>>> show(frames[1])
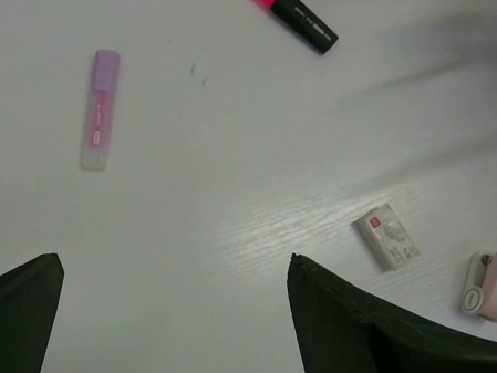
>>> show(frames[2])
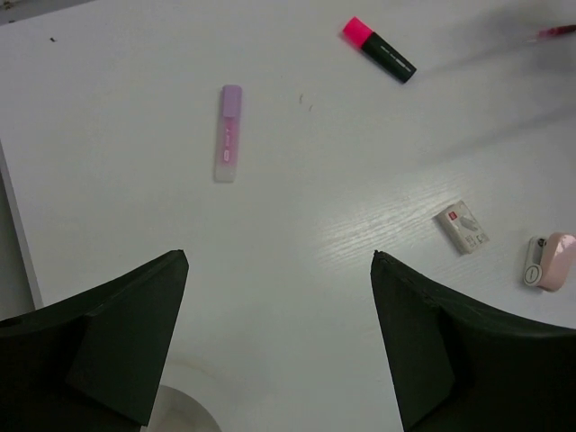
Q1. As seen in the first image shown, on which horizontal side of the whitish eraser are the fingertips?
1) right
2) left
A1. 2) left

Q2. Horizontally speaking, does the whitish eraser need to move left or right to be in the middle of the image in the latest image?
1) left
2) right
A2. 1) left

